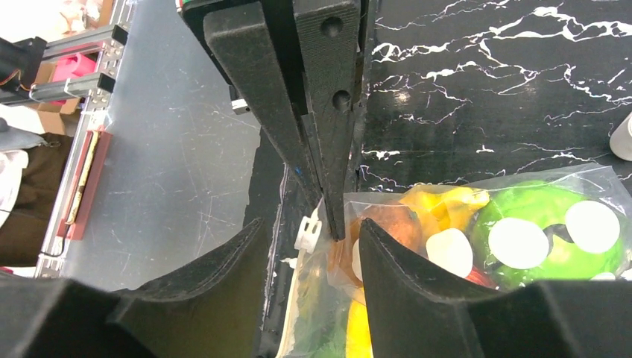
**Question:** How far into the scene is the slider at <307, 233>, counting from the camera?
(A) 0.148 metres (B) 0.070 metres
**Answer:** (A)

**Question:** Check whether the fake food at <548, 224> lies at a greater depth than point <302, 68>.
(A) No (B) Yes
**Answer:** (B)

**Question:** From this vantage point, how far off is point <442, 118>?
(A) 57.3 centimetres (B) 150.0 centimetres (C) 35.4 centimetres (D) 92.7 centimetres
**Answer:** (C)

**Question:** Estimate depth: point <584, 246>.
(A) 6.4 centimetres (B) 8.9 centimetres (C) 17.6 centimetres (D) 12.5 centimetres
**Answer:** (C)

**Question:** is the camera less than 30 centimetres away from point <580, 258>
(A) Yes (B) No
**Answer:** (A)

